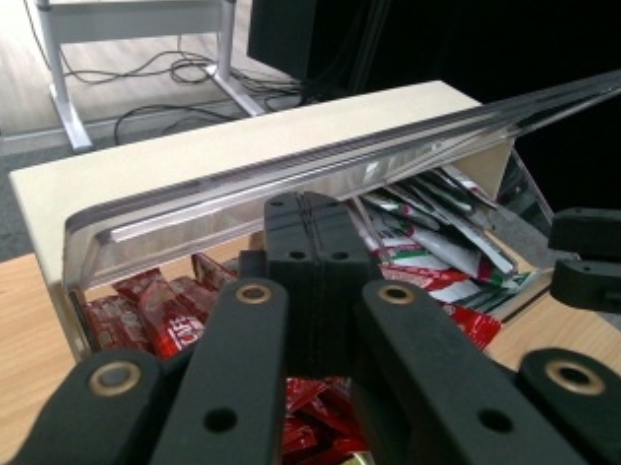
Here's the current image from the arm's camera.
How far would I have to move to get from the spot at (470, 314) to the spot at (448, 332) in a straight line?
[a] 74mm [b] 117mm
[b] 117mm
How far would I have to move to get from the spot at (391, 412) to the spot at (87, 278) in a straight line?
[a] 34mm [b] 57mm [c] 161mm [d] 95mm
[d] 95mm
How far would I have to move to get from the spot at (298, 324) to the spot at (338, 136) in a straight line?
[a] 429mm [b] 147mm [c] 251mm
[b] 147mm
What's the depth to the spot at (391, 412)?
[a] 149mm [b] 75mm
[b] 75mm
camera to the spot at (87, 278) distance pls
[a] 578mm [b] 266mm [c] 123mm
[c] 123mm
